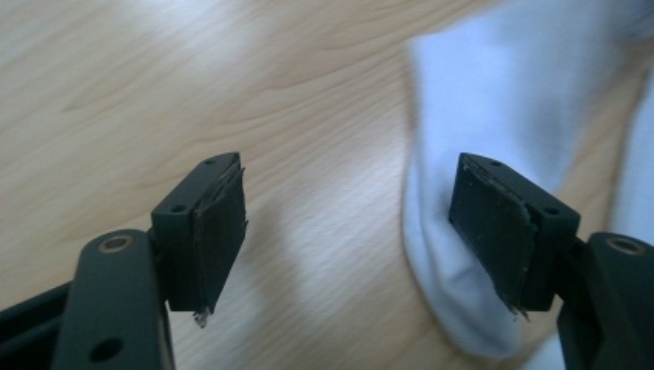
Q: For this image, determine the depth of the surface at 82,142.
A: approx. 13.6 cm
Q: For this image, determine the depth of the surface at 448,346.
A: approx. 9.9 cm
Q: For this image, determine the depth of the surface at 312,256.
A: approx. 11.2 cm
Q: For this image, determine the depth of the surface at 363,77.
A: approx. 13.7 cm
